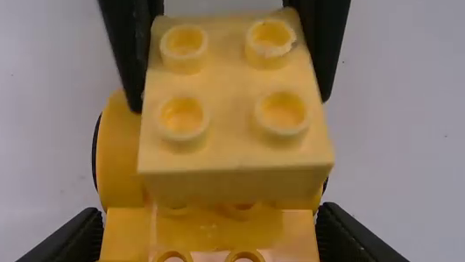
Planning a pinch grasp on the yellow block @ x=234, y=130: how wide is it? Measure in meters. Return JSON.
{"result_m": 0.032}
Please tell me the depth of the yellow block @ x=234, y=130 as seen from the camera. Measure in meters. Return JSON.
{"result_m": 0.059}
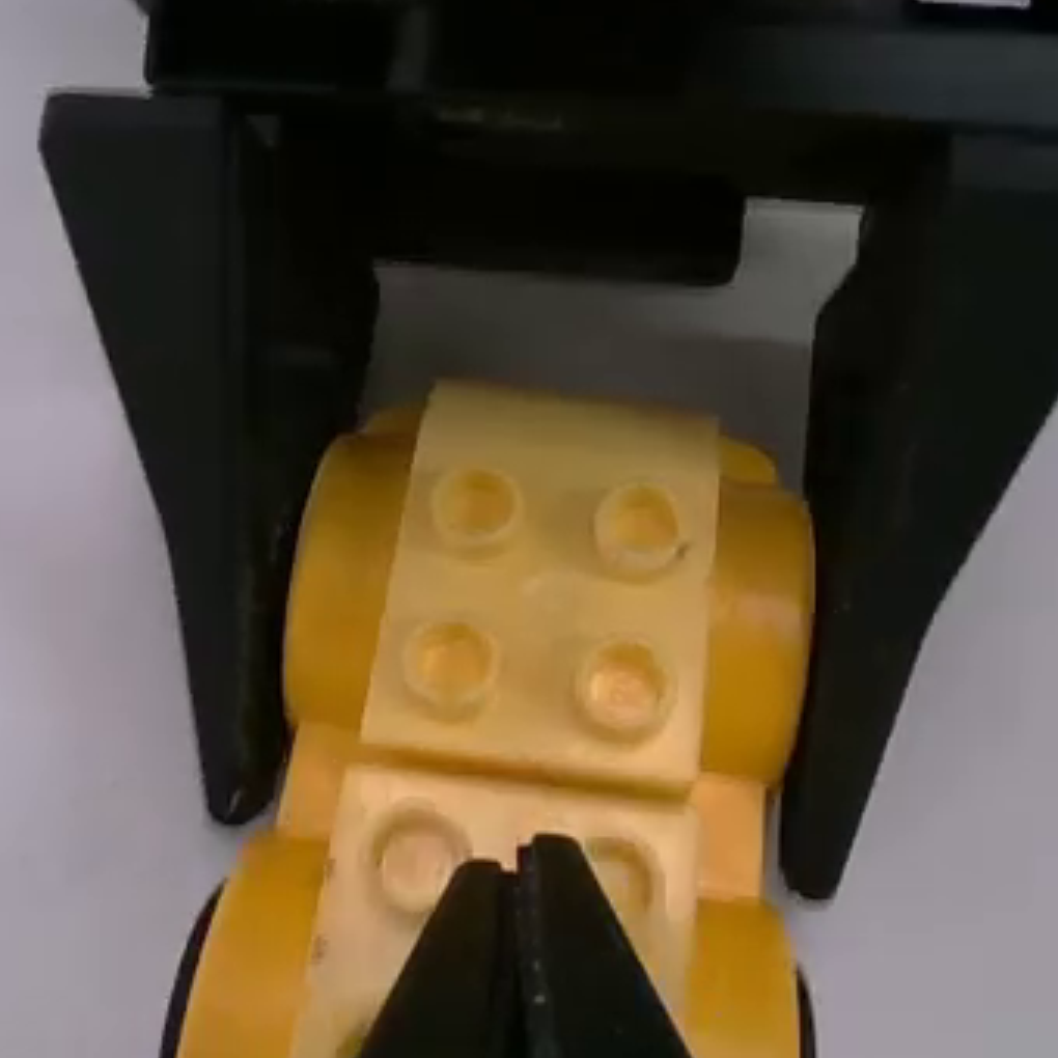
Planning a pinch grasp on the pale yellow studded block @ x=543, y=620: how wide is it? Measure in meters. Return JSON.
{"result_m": 0.031}
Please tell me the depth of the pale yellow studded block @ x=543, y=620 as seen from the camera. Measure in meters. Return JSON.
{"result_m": 0.117}
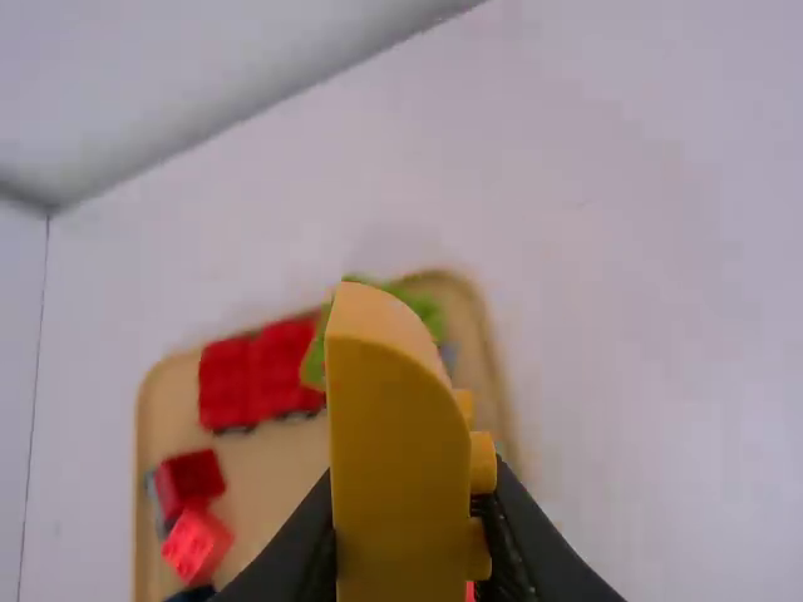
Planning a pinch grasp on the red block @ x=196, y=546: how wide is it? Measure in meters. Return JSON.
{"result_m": 0.036}
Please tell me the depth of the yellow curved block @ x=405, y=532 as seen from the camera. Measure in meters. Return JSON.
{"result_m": 0.065}
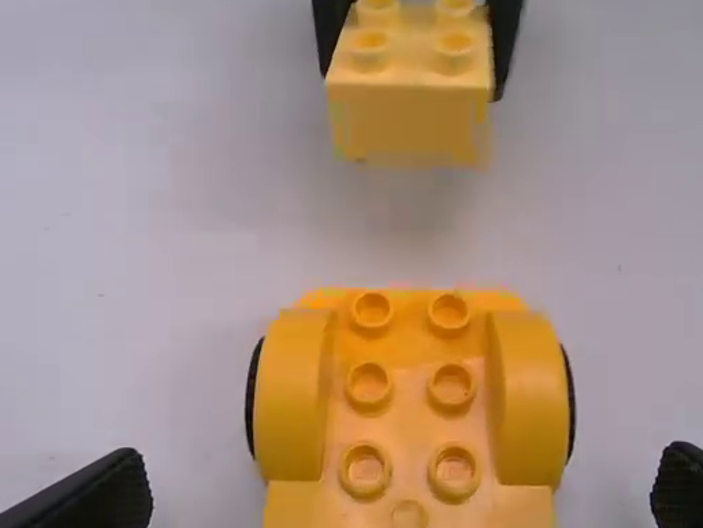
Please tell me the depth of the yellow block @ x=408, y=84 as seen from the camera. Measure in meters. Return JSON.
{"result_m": 0.099}
